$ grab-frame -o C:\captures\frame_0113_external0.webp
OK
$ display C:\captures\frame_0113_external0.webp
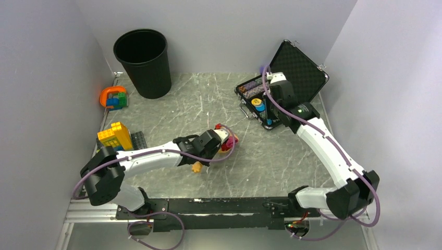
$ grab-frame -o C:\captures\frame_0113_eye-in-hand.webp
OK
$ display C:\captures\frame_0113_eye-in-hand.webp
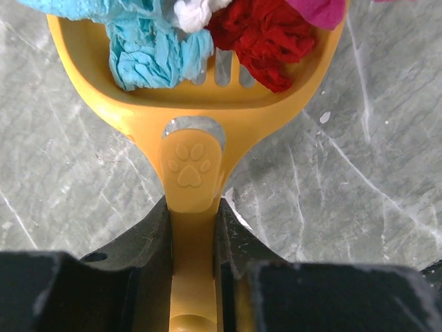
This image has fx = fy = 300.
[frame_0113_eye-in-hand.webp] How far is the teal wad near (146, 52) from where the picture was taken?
Approximately 0.102 metres.
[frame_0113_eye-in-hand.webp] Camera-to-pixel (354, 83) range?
Approximately 0.183 metres.
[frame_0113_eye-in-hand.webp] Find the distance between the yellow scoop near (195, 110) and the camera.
Approximately 0.108 metres.
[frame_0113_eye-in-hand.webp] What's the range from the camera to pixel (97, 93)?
Approximately 0.105 metres.
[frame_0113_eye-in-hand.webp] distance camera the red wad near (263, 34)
Approximately 0.103 metres.
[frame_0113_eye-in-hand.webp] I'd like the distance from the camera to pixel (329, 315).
Approximately 0.032 metres.
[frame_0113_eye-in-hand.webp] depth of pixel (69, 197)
Approximately 0.212 metres.
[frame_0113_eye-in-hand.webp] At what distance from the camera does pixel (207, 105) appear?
Approximately 0.113 metres.
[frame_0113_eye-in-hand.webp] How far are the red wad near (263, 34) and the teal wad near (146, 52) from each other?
Approximately 0.041 metres.
